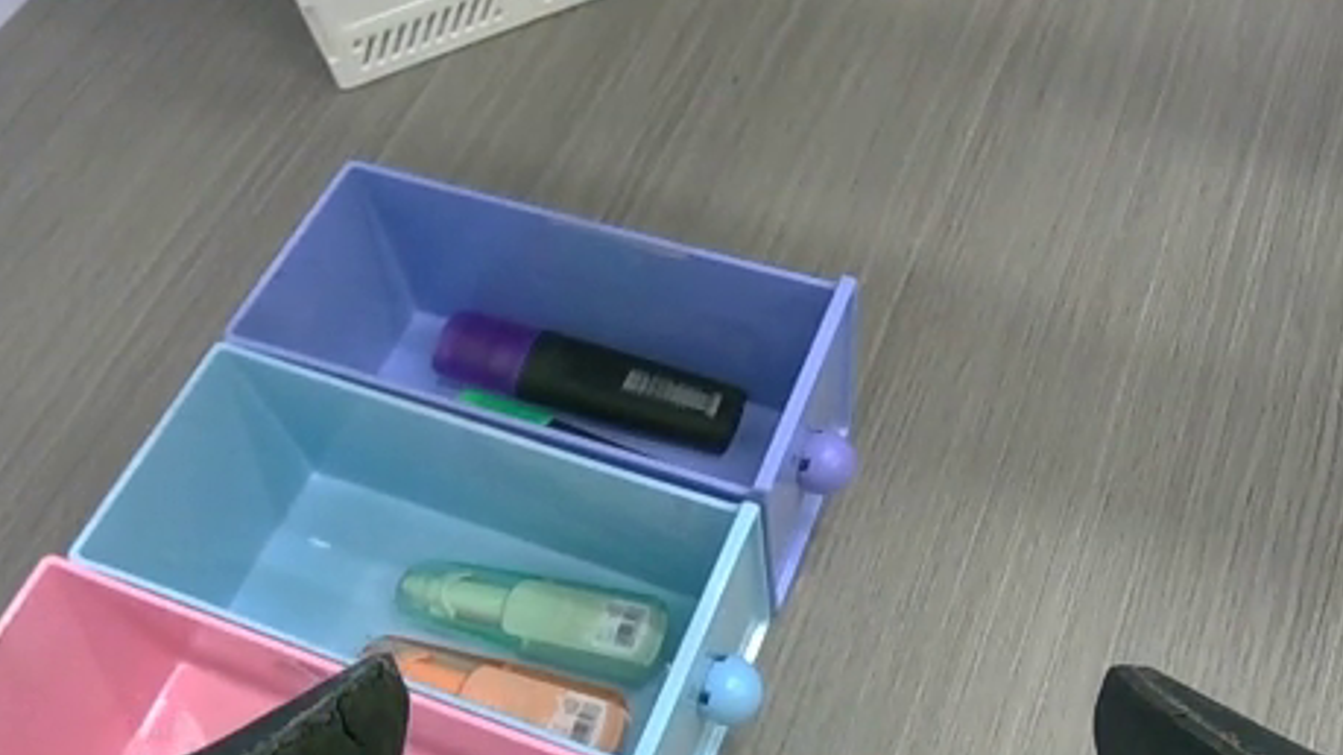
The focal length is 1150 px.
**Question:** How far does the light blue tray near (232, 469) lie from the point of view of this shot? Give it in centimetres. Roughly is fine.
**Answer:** 35 cm.

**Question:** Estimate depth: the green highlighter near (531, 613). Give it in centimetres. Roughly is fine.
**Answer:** 34 cm.

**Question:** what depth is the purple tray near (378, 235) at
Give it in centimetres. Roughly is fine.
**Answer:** 38 cm.

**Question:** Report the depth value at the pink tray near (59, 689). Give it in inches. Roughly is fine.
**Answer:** 12 in.

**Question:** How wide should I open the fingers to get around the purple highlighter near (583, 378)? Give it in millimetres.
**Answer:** 24 mm.

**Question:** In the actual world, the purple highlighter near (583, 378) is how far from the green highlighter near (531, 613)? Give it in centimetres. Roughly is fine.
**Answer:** 8 cm.

